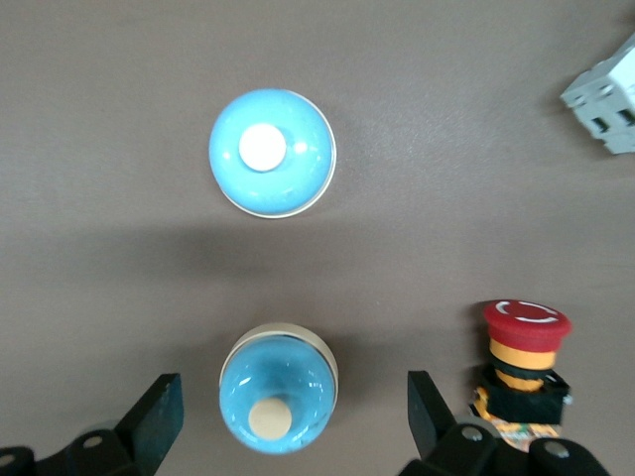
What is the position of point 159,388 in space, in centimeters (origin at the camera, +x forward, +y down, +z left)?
(13.4, 5.2, 5.6)

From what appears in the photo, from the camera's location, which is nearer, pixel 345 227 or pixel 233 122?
pixel 233 122

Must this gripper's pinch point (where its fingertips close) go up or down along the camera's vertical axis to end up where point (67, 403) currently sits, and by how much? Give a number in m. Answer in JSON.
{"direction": "down", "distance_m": 0.034}

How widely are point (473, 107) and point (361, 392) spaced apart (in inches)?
6.40

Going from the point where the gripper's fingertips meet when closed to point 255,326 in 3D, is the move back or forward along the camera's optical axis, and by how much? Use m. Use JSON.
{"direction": "forward", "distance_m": 0.046}

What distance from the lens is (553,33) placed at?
189 millimetres

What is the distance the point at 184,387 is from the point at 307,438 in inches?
3.12

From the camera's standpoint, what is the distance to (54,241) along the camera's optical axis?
207 mm

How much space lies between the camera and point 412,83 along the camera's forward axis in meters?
0.194

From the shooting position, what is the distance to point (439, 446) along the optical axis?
0.326ft

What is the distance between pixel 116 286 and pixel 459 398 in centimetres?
19.8

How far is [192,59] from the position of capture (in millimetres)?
195

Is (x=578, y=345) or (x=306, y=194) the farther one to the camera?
(x=578, y=345)

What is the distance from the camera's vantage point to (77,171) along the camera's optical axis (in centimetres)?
20.3

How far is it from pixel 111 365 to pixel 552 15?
296 mm

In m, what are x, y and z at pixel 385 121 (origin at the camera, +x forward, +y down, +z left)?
(0.196, -0.060, -0.034)

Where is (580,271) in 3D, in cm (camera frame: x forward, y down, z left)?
(20.1, 1.7, -13.8)

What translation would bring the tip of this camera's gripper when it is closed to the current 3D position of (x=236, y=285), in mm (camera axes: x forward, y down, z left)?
(44, -35, 34)

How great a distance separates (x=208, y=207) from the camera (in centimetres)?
20.3

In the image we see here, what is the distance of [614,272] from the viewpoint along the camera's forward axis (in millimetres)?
201

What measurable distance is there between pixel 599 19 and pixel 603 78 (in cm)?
4.9

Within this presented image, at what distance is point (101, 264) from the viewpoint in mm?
208

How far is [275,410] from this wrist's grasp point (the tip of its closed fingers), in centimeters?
2.1

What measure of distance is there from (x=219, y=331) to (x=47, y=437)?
0.121 metres

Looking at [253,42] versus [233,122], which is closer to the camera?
[233,122]
